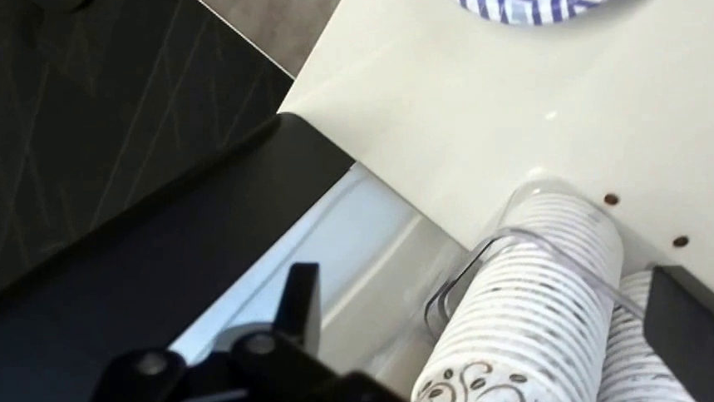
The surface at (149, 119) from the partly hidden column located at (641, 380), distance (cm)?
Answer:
That's roughly 168.0 cm.
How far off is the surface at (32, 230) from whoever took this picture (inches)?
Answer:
Looks like 90.0 in.
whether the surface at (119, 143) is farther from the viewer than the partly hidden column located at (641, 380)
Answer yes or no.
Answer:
Yes.
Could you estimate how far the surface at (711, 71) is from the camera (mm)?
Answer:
The depth is 375 mm.
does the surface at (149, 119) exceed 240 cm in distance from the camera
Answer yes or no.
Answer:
No.
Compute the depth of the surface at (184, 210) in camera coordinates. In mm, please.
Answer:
About 389 mm.
